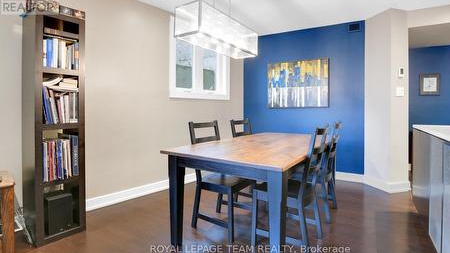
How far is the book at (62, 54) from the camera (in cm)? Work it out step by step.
Edge pixels: (62, 40), (61, 68)
Actual size ≈ 24.8 cm
Size in the image = √((62 - 61)² + (68 - 40)²) = 28 px
Focal length ≈ 250 px
Distance from the camera = focal length × actual size / size in the image = 250 × 24.8 / 28 = 221.4 cm
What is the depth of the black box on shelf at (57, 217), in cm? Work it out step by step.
Edge pixels: (59, 194), (59, 233)
Actual size ≈ 33.5 cm
Size in the image = 233 - 194 = 39 px
Distance from the camera = focal length × actual size / size in the image = 250 × 33.5 / 39 = 214.7 cm
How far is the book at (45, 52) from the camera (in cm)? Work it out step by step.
Edge pixels: (44, 39), (44, 66)
Actual size ≈ 23.0 cm
Size in the image = 66 - 39 = 27 px
Distance from the camera = focal length × actual size / size in the image = 250 × 23.0 / 27 = 213.0 cm
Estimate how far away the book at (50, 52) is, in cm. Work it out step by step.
Edge pixels: (50, 38), (49, 67)
Actual size ≈ 24.5 cm
Size in the image = √((50 - 49)² + (67 - 38)²) = 29 px
Distance from the camera = focal length × actual size / size in the image = 250 × 24.5 / 29 = 211.2 cm
